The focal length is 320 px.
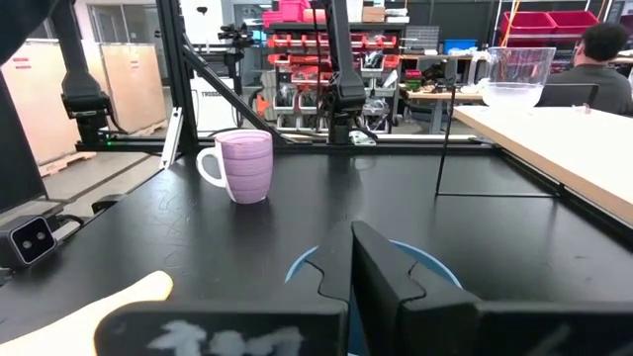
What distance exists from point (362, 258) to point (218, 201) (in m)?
0.471

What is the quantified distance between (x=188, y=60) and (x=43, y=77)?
2.867 meters

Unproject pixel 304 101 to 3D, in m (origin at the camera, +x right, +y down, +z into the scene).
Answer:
(-0.109, -0.592, 2.438)

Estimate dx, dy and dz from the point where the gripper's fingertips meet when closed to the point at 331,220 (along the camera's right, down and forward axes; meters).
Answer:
(0.009, 0.041, 0.356)

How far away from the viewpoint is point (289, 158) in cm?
72.1

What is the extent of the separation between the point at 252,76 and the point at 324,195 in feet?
10.777

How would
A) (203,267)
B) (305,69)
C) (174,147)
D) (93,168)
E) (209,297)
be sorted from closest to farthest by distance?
(209,297)
(203,267)
(174,147)
(305,69)
(93,168)

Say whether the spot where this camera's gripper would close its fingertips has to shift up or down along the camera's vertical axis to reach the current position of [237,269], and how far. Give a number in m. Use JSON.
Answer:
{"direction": "down", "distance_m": 0.083}

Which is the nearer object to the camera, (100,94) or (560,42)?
(100,94)

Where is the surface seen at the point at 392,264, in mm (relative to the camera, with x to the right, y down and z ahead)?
(17, 19, 72)

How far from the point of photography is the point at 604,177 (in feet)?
0.723

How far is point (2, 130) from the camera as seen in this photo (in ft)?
6.831

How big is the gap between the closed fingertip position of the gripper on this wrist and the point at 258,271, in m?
0.272

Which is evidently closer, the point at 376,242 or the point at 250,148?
the point at 376,242

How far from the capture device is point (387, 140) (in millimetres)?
792

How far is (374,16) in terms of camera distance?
2.107 m

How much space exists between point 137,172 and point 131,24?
216.9cm

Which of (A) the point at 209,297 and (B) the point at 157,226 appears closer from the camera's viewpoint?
(A) the point at 209,297

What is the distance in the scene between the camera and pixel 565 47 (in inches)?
123.25

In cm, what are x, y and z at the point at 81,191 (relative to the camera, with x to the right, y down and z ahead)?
(-188.3, 9.7, 252.0)

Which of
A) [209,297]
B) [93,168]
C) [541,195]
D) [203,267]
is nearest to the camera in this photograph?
[209,297]

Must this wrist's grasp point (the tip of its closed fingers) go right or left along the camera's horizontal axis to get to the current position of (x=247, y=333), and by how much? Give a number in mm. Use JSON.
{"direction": "left", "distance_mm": 18}

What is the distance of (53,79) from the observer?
2734mm

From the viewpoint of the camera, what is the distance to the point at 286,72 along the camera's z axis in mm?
2424

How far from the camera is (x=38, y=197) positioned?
2.311 m

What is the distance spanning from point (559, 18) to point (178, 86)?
3829 millimetres

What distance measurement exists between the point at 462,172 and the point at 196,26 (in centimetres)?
330.7
